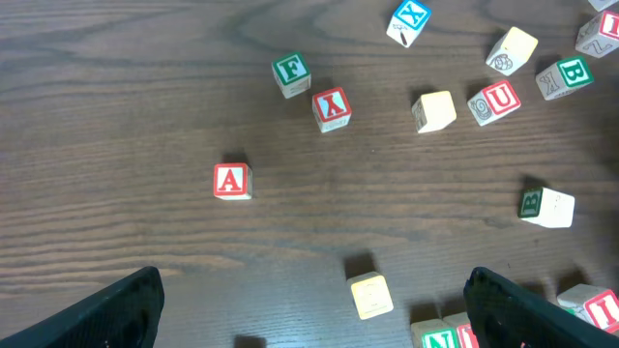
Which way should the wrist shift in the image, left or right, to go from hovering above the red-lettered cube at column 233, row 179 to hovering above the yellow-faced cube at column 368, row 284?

right

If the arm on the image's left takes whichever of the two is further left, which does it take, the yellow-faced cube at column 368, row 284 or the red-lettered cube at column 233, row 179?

the red-lettered cube

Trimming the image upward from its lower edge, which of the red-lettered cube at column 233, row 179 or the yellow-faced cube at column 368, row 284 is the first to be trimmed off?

the yellow-faced cube

